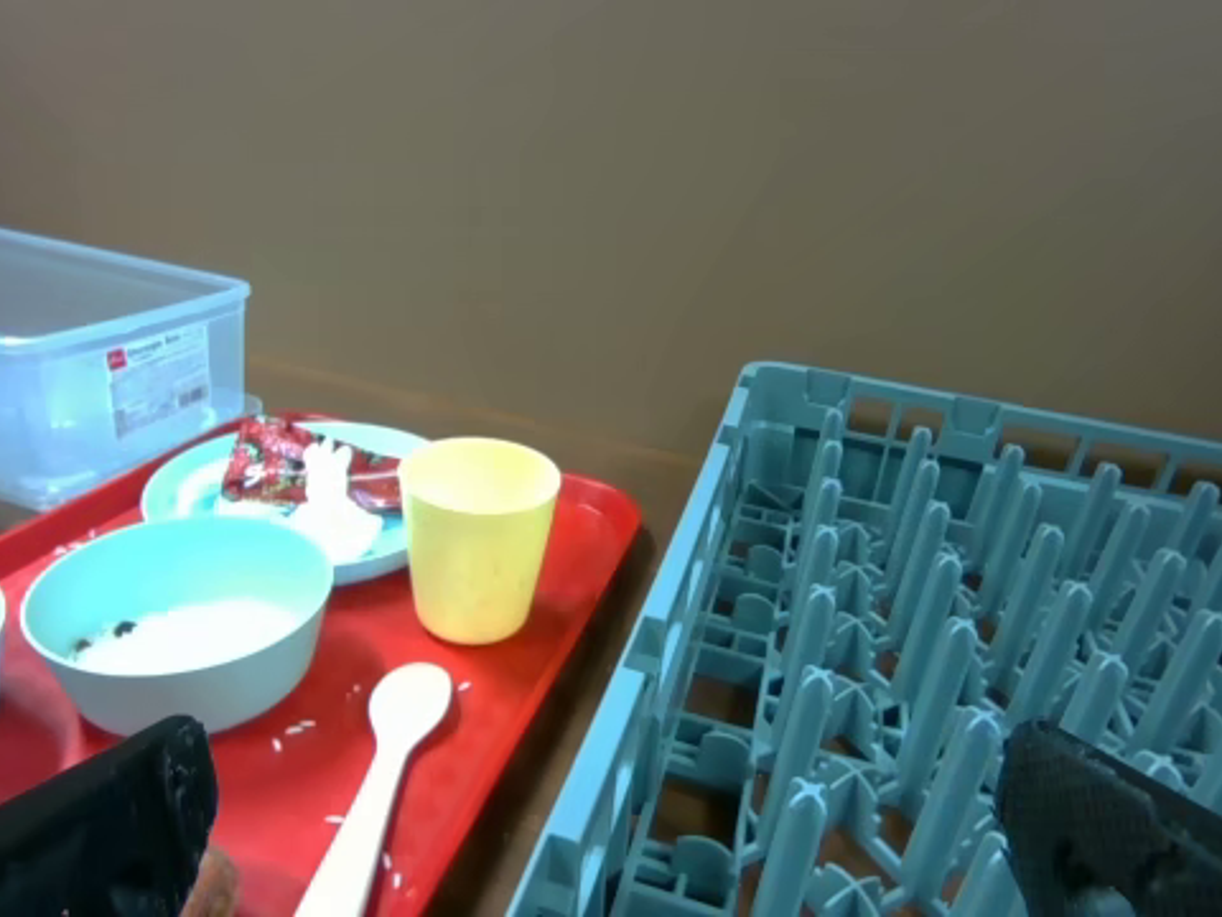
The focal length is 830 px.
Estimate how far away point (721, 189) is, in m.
0.572
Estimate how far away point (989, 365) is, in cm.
56.1
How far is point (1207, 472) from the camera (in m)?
0.510
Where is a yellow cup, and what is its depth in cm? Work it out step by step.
Position in the image: (477, 482)
Edge pixels: (479, 439), (479, 643)
Span in the image = 643 − 439 = 204 px
Real span ≈ 10.0 cm
Distance = focal length × real span / span in the image = 830 × 10.0 / 204 = 40.7 cm
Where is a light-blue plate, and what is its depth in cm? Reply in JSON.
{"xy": [184, 485], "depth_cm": 48.7}
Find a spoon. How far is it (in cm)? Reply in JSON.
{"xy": [408, 699], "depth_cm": 35.6}
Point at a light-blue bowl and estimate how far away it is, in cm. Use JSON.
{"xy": [154, 569], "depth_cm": 38.3}
